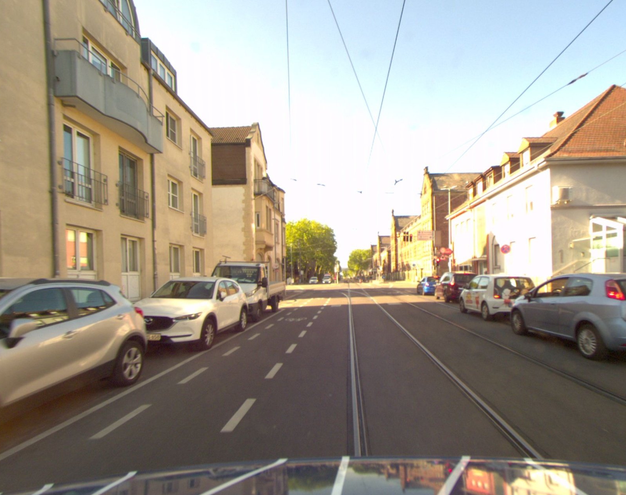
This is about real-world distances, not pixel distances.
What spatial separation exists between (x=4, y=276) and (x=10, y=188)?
6.02ft

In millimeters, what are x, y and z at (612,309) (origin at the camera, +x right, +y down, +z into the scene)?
(4726, 974, 5099)

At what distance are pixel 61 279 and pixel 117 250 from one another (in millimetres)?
2270

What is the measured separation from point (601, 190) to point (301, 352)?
20190 millimetres

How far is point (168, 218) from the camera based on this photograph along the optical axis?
1474 centimetres

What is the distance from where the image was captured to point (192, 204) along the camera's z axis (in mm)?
17508

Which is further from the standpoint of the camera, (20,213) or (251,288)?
(251,288)

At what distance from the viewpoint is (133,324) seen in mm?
5917

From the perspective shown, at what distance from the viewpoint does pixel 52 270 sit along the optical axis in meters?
8.92

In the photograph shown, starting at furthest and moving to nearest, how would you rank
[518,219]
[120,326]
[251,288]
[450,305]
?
[518,219] > [450,305] > [251,288] > [120,326]

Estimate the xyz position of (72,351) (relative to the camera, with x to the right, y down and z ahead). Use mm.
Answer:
(-2885, 1281, 4526)

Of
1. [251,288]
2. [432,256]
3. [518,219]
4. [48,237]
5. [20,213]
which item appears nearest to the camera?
[20,213]

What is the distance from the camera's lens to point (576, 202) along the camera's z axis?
18.6 m

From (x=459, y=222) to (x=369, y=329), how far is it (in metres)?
28.0

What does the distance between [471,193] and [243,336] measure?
101 ft

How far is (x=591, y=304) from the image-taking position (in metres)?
5.52

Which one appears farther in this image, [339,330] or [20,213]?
[339,330]

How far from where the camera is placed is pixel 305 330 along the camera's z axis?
36.5ft

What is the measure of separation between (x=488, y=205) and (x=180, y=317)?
86.9 ft

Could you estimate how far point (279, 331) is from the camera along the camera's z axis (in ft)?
36.7

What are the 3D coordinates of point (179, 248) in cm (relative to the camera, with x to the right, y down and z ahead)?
(-559, 12, 1590)

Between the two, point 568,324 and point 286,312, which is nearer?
point 568,324

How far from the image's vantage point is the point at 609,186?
60.5ft
